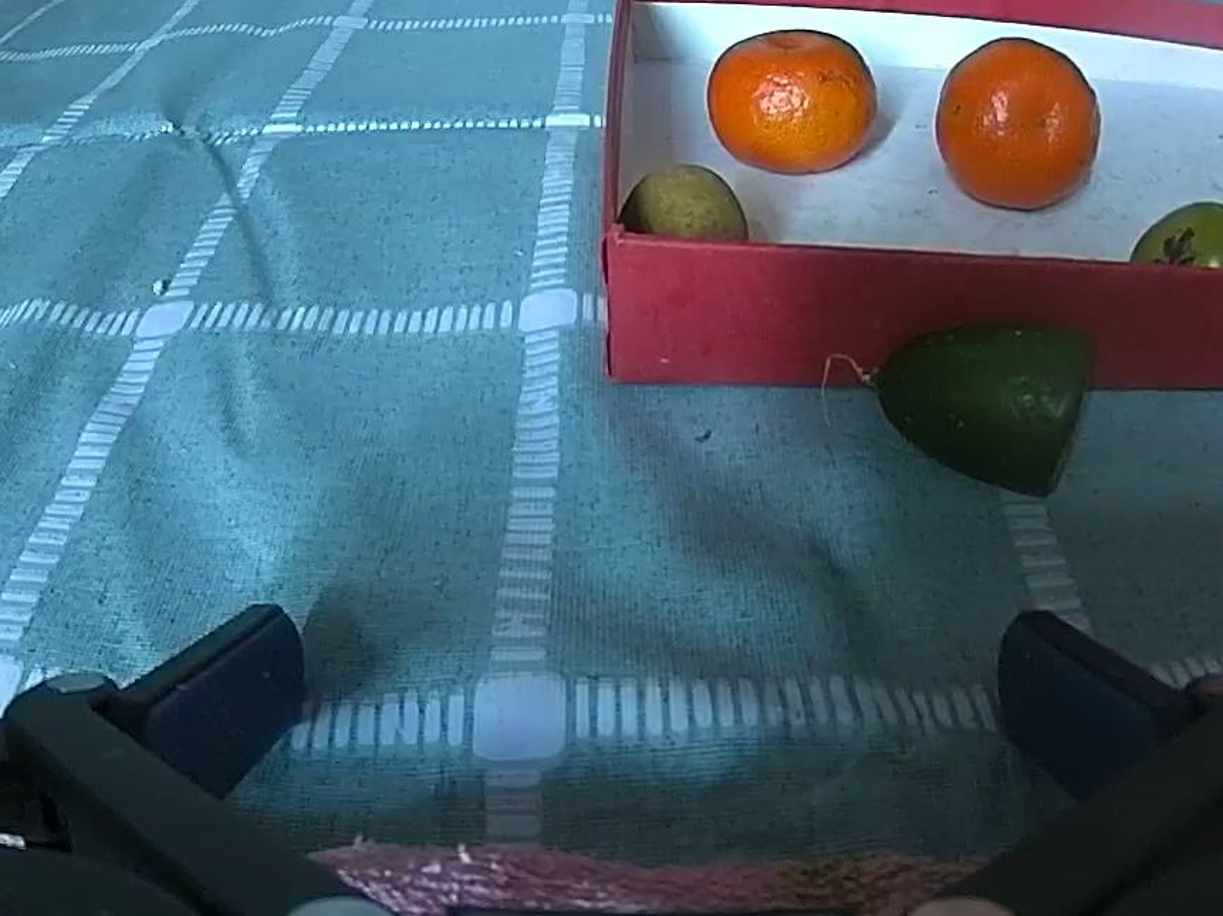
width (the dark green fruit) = 27 mm
